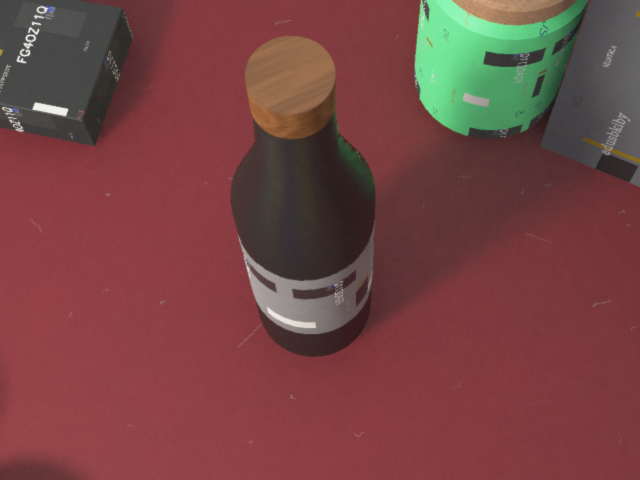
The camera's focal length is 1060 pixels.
Quick check: how far is the surface at column 356, row 286 from the bottle at column 303, row 203?
Answer:
About 9.0 centimetres.
For the surface at column 547, row 105 and the bottle at column 303, row 203, how much farther from the camera is the first?
Answer:
About 18.4 centimetres.
The surface at column 87, row 25 — depth?
Answer:
About 59.6 centimetres.
